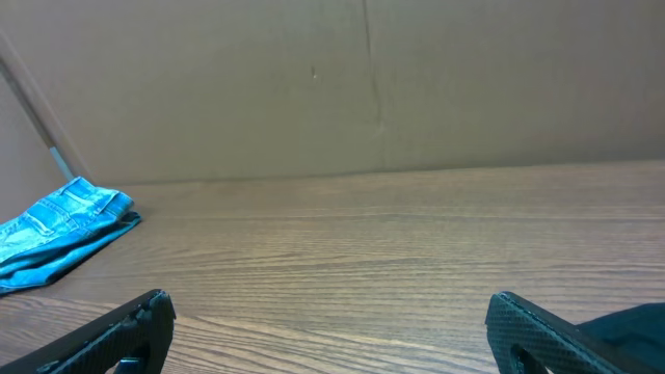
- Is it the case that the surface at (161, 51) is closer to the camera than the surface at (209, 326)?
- no
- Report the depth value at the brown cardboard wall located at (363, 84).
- ~22.5 inches
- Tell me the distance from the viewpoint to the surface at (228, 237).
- ~21.0 inches
